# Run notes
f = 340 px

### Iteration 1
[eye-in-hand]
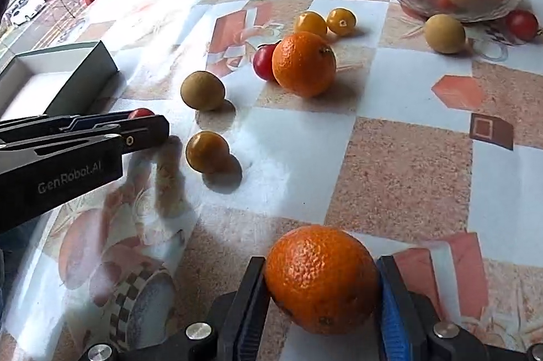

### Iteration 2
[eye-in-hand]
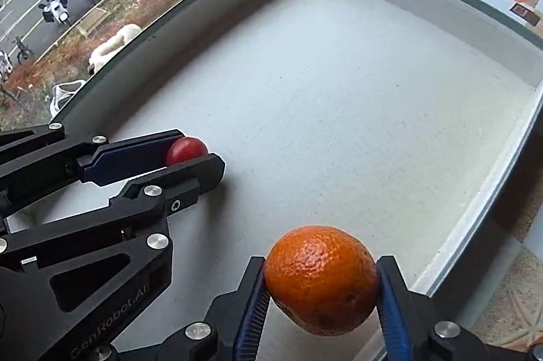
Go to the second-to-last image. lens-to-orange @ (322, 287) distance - 9.3 cm
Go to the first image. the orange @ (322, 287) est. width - 3.3 cm
